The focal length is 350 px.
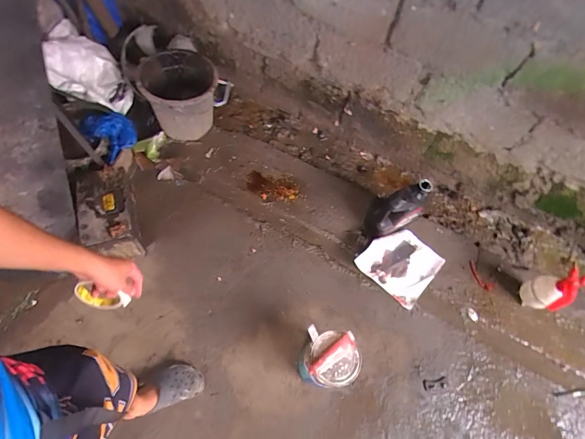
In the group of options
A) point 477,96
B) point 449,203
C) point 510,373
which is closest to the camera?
point 477,96

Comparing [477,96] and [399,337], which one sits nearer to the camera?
[477,96]

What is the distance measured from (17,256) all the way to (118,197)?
2.655 feet

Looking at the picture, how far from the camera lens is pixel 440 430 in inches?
46.77

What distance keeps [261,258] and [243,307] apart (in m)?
0.20

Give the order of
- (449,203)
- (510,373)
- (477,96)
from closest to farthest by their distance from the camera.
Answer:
1. (477,96)
2. (510,373)
3. (449,203)

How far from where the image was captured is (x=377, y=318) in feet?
4.28

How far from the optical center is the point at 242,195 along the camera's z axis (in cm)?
148.6

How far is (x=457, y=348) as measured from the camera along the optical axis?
1290 mm

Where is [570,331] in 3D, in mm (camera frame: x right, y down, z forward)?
(1048, 423, 1333)

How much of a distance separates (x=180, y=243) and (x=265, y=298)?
40.0cm

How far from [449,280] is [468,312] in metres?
0.13

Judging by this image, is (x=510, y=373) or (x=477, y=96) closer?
(x=477, y=96)

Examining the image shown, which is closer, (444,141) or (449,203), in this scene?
(444,141)

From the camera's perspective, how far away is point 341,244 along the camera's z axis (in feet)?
4.71

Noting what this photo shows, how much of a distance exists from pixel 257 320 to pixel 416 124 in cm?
96.6

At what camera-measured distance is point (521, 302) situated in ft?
4.49

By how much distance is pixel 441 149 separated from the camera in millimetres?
1408

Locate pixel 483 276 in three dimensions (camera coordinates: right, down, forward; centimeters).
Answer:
(76.3, 22.5, 140.9)

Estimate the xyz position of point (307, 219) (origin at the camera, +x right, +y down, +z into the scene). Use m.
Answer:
(0.062, -0.001, 1.470)

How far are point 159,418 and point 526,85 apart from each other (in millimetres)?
1503

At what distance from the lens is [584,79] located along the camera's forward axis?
93.9cm

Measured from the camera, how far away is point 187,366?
3.894 feet
